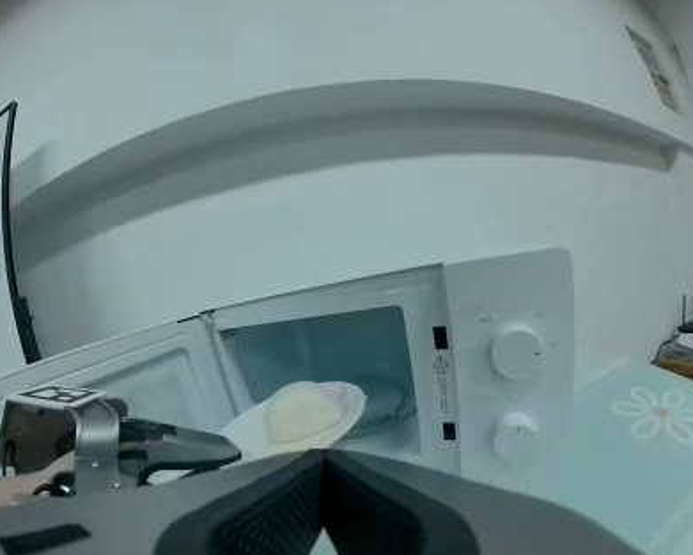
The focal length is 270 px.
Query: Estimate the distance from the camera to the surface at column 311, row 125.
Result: About 76.5 centimetres.
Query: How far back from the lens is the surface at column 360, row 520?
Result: About 6.7 centimetres from the camera.
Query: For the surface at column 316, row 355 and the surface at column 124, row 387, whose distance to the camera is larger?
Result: The surface at column 316, row 355, I'd say.
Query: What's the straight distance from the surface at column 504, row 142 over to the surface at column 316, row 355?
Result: 95.2 centimetres or so.
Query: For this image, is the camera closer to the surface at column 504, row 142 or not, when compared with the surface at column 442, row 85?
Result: no
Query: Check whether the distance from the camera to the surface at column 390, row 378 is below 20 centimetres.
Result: no
